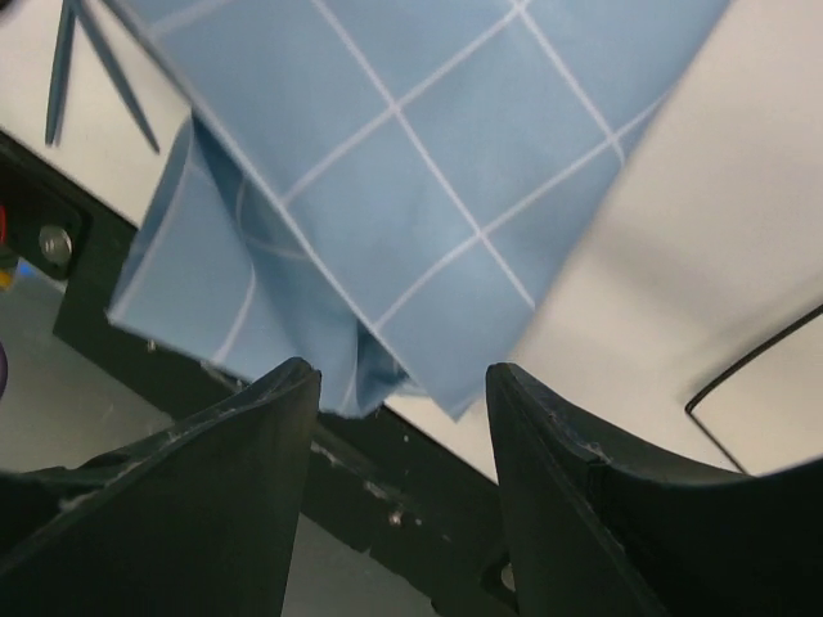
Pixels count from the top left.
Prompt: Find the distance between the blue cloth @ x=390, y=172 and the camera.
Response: 26.3 centimeters.

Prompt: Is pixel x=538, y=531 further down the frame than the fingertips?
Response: Yes.

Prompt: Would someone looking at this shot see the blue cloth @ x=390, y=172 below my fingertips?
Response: No.

